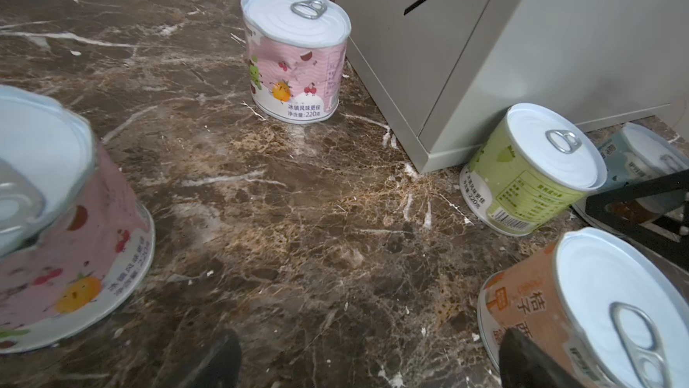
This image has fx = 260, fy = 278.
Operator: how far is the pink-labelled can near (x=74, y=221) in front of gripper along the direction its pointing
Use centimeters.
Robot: 1.4 cm
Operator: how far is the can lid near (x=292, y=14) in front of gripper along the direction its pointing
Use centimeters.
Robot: 15.7 cm
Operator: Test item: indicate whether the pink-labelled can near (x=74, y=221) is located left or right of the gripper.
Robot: left
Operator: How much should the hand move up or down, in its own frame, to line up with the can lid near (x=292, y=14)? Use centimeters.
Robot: up: 11.2 cm
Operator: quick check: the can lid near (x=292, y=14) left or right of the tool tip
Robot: left
